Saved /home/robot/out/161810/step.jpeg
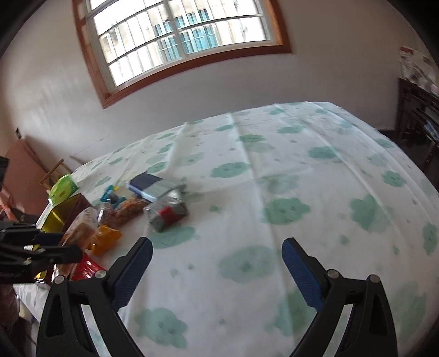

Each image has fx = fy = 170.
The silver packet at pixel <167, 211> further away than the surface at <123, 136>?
no
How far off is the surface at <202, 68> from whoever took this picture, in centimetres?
94.2 cm
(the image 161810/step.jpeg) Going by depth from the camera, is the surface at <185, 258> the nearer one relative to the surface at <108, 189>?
yes
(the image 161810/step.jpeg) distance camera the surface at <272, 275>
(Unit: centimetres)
14.7 cm
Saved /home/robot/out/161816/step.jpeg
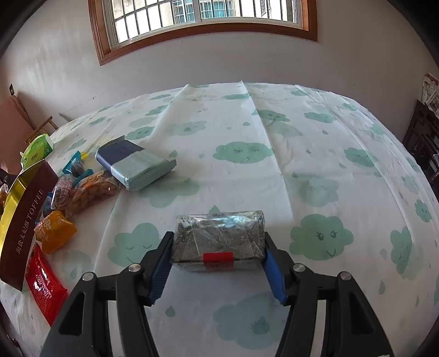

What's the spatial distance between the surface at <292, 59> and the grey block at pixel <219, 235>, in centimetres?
120.7 cm
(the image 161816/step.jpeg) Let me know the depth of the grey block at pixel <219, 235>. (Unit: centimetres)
10.3 cm
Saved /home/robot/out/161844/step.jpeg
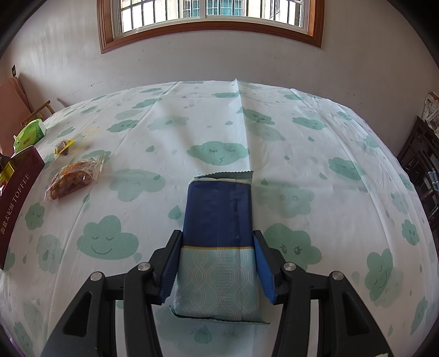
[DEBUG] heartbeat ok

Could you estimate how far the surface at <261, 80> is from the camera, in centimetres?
91.0 cm
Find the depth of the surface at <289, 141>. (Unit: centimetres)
21.5 cm
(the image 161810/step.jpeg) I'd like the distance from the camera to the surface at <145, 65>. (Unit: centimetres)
105.6 cm
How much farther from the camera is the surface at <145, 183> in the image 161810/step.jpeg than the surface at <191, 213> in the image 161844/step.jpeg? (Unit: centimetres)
17.3 cm
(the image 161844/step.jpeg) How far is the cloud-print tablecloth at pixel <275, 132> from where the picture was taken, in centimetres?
22.9 cm
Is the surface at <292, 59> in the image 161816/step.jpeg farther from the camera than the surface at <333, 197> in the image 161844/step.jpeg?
yes
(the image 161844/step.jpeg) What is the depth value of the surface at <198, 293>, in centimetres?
9.0 cm
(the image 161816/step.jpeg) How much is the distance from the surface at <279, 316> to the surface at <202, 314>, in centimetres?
5.3 cm
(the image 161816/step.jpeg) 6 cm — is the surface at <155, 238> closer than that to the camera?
no
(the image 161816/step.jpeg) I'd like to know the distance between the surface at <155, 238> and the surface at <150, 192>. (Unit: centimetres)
5.5 cm
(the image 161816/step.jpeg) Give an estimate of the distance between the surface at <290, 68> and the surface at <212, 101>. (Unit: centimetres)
93.9 cm
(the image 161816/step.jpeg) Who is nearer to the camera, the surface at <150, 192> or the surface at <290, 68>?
the surface at <150, 192>
